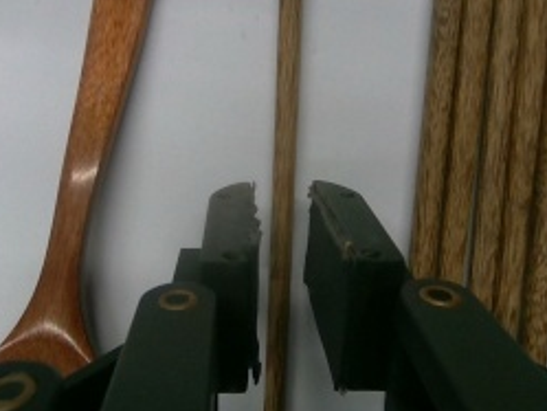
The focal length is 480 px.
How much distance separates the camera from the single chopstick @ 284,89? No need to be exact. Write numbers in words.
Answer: one hundred sixteen millimetres
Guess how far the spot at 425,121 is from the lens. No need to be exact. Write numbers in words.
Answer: one hundred twelve millimetres
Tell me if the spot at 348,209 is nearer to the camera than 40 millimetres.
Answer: nope
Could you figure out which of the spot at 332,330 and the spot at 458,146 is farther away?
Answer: the spot at 458,146
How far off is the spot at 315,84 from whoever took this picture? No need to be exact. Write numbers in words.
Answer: one hundred eighteen millimetres
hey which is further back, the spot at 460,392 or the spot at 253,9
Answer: the spot at 253,9
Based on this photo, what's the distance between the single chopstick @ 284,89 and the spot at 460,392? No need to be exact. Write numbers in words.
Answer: eighty-one millimetres
